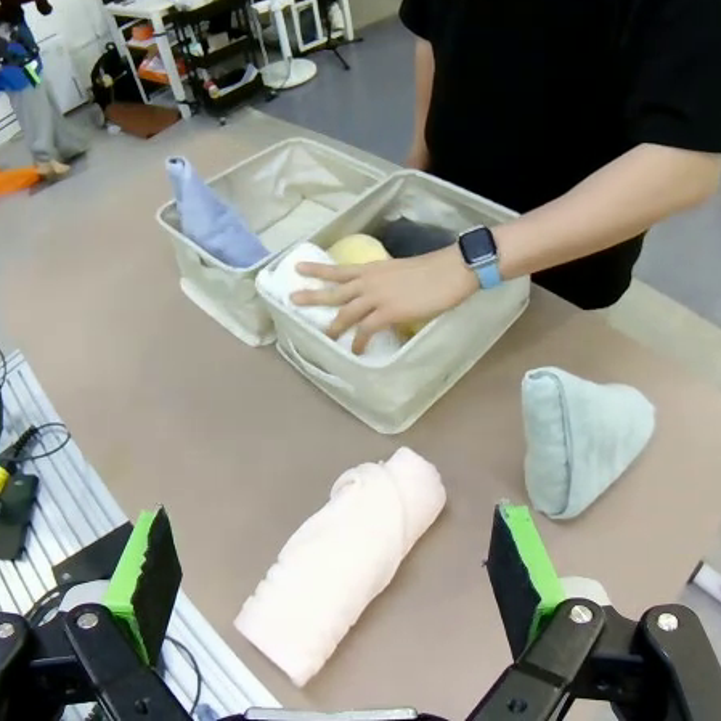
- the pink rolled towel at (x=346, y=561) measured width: 9.8 cm
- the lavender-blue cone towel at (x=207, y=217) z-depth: 76.9 cm
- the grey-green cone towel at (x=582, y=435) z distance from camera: 48.1 cm
